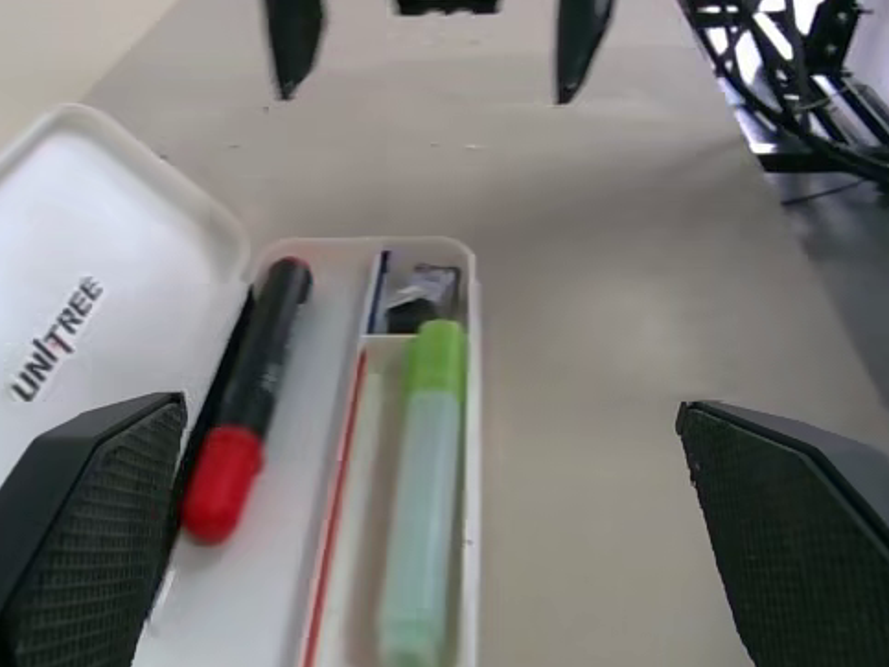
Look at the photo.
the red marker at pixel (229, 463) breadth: 16mm
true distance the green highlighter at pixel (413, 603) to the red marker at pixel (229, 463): 78mm
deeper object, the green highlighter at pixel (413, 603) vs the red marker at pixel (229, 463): the red marker
